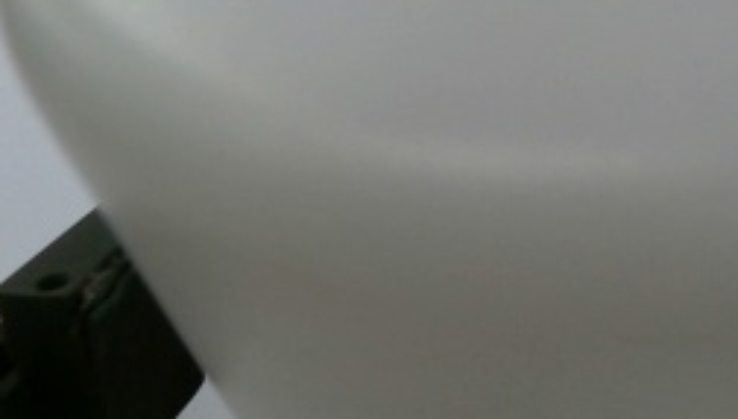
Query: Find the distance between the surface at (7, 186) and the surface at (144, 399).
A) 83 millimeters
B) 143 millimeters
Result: B) 143 millimeters
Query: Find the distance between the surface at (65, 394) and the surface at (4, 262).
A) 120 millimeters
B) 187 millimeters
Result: A) 120 millimeters
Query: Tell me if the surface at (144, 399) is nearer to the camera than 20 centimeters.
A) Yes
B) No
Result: A) Yes
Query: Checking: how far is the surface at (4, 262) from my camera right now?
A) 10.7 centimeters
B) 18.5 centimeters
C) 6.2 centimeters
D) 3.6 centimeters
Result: B) 18.5 centimeters
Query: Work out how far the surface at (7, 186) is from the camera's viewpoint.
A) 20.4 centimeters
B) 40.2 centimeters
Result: A) 20.4 centimeters
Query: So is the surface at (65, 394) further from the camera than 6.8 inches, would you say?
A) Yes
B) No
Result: B) No
